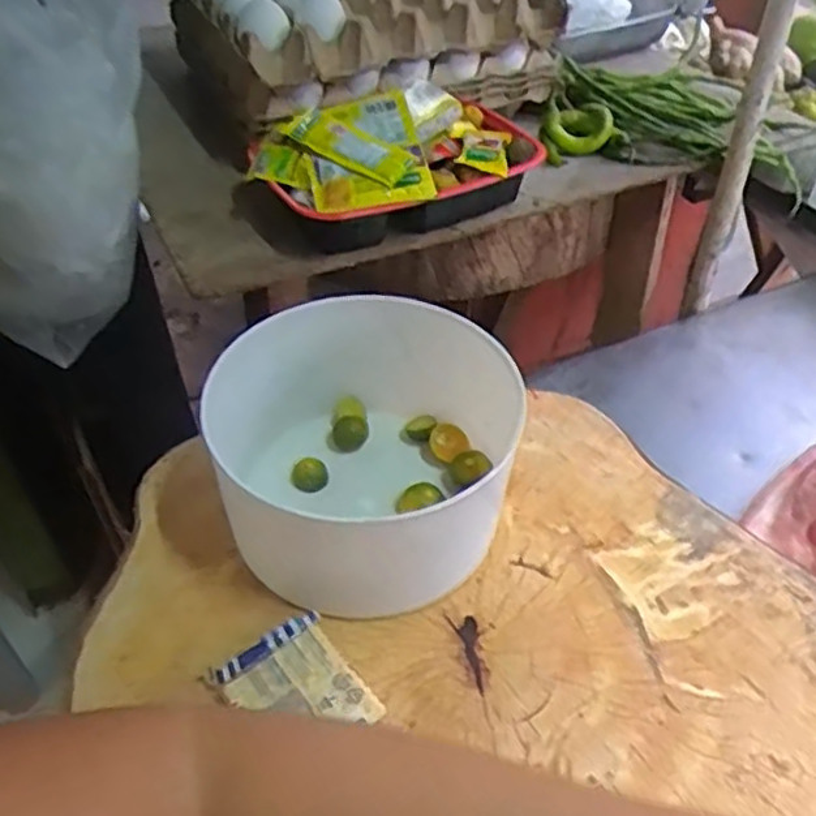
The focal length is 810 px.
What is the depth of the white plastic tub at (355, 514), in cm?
45.9
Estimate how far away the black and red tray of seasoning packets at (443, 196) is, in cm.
64.6
